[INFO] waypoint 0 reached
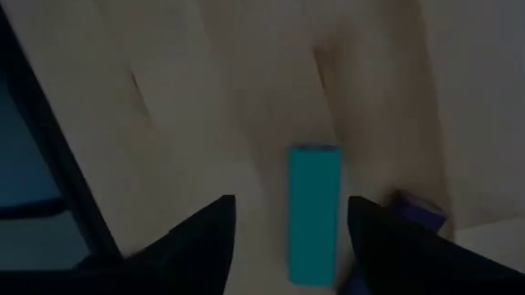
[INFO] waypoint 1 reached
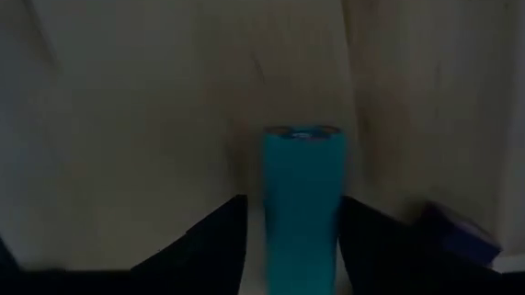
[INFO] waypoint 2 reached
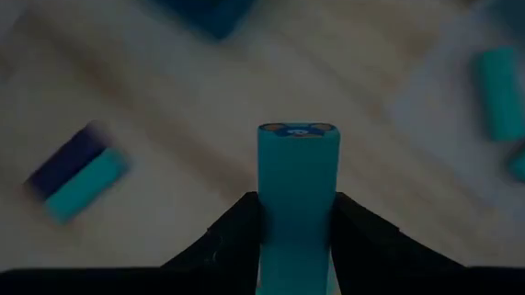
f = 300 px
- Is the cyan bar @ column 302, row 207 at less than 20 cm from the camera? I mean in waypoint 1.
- Yes.
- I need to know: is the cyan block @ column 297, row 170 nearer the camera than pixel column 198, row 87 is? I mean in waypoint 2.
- Yes.
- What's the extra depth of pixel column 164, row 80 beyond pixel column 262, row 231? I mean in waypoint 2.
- Roughly 18.0 cm.
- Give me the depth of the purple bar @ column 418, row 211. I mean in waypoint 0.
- Roughly 14.2 cm.
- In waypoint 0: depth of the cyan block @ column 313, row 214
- Roughly 14.8 cm.
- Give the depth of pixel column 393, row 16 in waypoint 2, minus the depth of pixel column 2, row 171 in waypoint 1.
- 14.8 cm.
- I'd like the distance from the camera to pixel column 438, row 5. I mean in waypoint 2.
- Roughly 25.7 cm.
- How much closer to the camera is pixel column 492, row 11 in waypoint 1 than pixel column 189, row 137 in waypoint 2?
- 19.1 cm.
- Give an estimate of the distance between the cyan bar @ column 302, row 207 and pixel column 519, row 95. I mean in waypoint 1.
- Roughly 7.6 cm.
